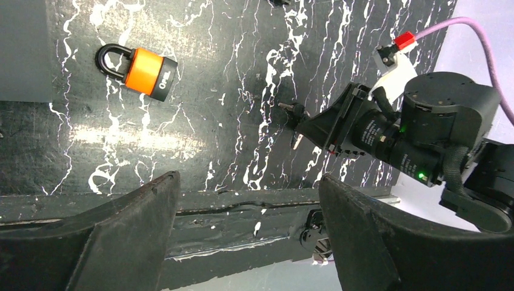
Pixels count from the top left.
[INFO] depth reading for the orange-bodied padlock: 10.5 inches
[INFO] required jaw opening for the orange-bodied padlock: 1.6 inches
